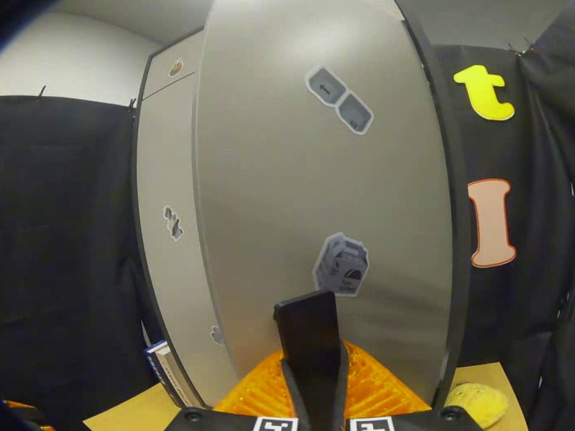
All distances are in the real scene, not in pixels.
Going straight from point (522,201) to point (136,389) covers 2.002 m.
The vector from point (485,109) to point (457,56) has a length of 0.300 m.
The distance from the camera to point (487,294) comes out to 0.640 m.
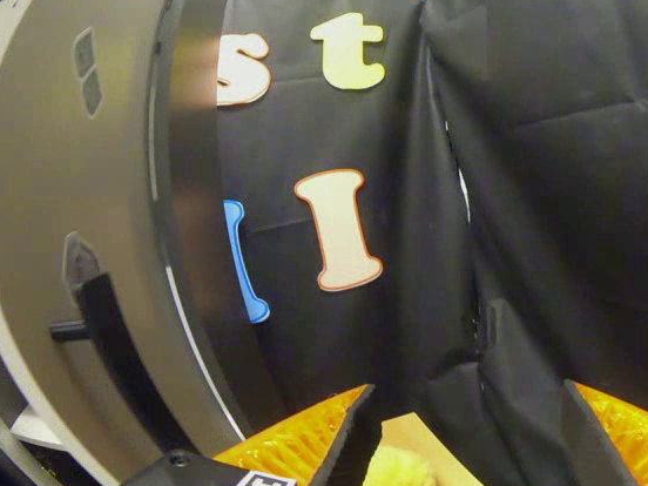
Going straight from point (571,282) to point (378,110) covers 0.674 m.
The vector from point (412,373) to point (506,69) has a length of 0.896 m.
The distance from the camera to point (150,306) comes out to 0.321 m.
